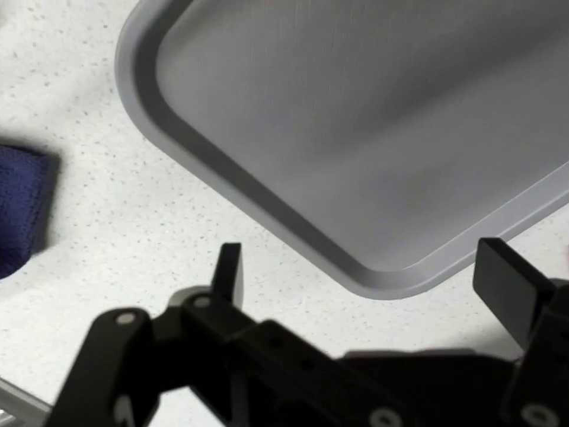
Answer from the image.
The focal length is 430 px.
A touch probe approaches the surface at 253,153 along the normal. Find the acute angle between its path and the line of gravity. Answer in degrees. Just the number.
0
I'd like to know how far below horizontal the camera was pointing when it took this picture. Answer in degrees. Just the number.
54
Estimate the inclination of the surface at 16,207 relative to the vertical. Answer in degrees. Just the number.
59
